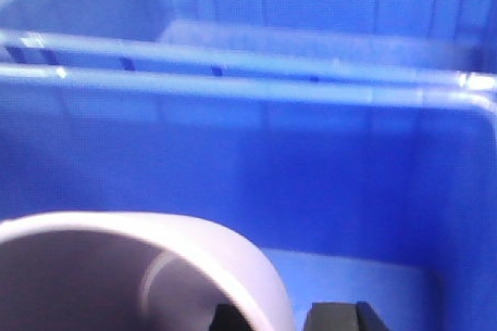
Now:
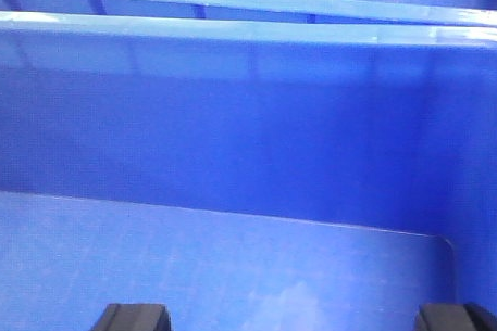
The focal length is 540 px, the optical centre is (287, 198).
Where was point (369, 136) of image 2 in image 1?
[365, 179]
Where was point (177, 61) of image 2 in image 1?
[199, 113]
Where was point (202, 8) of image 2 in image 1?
[221, 69]
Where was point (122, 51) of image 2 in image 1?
[151, 104]
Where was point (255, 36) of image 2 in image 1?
[267, 93]
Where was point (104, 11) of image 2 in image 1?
[134, 68]
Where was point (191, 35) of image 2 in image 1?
[213, 91]
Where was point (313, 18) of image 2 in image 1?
[316, 79]
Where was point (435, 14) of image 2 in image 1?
[421, 76]
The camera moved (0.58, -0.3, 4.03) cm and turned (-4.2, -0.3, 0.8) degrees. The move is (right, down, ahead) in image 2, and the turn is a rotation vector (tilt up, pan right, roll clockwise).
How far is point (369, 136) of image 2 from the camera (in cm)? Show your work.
Same point in image 1: (365, 179)
Lens distortion: small
Without the rotation = (365, 179) rotated by (4.2, 0.3, -0.8) degrees = (368, 138)
Shift in y = 138 − 136 = 2 px, too small to triangulate
Depth ≈ 31.9 cm
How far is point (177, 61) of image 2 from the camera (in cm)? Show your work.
Same point in image 1: (199, 113)
Lens distortion: small
Without the rotation = (199, 113) rotated by (4.2, 0.3, -0.8) degrees = (199, 73)
Shift in x = 199 − 177 = 22 px
Pixels from centre = 199 − 287 = -88 px
Depth = (focal length × move right − pixels from centre × move ahead) ÷ shift = (540 × 0.58 − (-88) × 4.03) ÷ 22 = (313.2 − (-354.64)) ÷ 22 = 667.84 ÷ 22 = 30.4 cm
